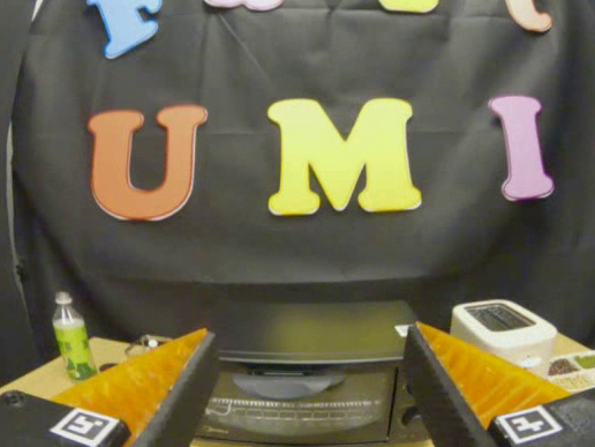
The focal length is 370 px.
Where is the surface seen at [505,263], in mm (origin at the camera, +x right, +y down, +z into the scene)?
(509, 127, 809)

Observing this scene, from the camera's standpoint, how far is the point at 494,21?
809 mm

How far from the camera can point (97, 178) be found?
790mm

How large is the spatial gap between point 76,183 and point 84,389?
0.86 metres

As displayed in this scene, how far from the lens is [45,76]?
2.437ft

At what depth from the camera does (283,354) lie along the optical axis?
0.41 meters

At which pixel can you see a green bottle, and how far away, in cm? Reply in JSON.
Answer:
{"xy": [72, 337], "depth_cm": 51.9}

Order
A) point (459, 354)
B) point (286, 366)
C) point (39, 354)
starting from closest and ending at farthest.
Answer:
point (459, 354) → point (286, 366) → point (39, 354)

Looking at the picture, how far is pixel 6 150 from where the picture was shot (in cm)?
70.6

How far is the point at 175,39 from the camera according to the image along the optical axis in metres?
0.81

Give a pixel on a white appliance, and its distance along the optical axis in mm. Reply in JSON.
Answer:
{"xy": [504, 330], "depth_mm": 469}

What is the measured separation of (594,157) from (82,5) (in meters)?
1.61

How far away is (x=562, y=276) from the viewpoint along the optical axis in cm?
80.3

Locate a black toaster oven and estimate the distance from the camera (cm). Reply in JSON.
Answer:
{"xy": [308, 377], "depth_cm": 38.8}

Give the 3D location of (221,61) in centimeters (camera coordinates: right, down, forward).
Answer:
(-19.1, -44.9, 81.8)

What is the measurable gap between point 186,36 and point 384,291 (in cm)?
86.6

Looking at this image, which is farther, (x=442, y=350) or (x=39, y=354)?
(x=39, y=354)

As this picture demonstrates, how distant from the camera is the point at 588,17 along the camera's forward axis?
2.570ft

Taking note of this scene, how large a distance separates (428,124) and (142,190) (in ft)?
2.29

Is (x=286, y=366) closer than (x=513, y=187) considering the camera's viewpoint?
Yes
